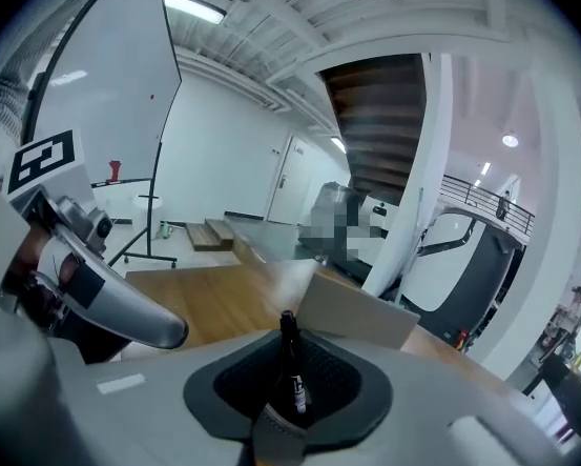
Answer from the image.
Q: Camera distance of the holder at x=359, y=308 in m? Reply in plain English.
A: The camera is 0.09 metres from the holder at x=359, y=308.
Q: What's the as-the-crow-flies distance from the holder at x=359, y=308 to the pen at x=294, y=385 in m? Reply in plain English.
A: Roughly 0.07 metres.
Q: Pick the farther one: the pen at x=294, y=385 or the surface at x=413, y=137. Reply in plain English.
A: It's the surface at x=413, y=137.
Q: How far back from the lens is the surface at x=391, y=186 in m? Reply in plain English.
A: The camera is 2.33 metres from the surface at x=391, y=186.
Q: Between the surface at x=187, y=150 and the surface at x=290, y=167, which is at greater depth? Reply in plain English.
A: The surface at x=290, y=167, by depth.
